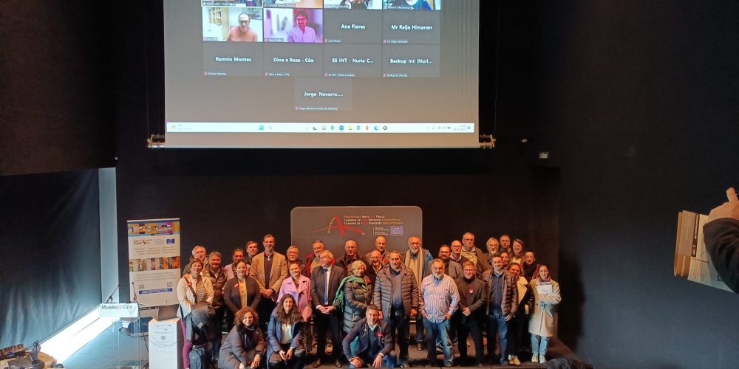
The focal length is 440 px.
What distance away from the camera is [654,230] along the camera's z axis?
3.66m

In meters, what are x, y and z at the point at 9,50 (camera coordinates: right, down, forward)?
(-3.05, -1.14, 3.71)

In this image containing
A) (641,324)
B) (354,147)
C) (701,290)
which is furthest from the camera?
(354,147)

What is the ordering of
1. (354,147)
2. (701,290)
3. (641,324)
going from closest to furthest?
(701,290) < (641,324) < (354,147)

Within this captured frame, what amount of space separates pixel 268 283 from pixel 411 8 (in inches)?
143

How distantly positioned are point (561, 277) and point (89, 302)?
586 cm

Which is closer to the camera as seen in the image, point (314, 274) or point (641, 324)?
point (641, 324)

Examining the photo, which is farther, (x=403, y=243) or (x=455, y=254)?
(x=403, y=243)

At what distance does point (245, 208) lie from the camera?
576 cm

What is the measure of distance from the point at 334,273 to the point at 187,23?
3.35 m

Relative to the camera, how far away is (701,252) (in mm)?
2646

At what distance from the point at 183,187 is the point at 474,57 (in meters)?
4.05

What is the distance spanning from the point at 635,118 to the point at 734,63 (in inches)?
39.0

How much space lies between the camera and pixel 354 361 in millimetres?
4043

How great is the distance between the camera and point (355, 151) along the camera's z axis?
5840 mm

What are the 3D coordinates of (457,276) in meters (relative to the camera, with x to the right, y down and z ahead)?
(0.92, 0.97, 4.61)

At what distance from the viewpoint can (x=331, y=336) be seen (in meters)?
4.70

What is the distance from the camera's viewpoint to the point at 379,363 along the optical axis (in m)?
4.02

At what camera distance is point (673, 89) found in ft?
11.3

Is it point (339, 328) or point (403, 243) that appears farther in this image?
point (403, 243)

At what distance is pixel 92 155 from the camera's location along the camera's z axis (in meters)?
5.10

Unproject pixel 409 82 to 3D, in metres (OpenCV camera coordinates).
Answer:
(0.48, -1.24, 5.32)

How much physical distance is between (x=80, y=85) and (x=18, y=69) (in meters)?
1.06
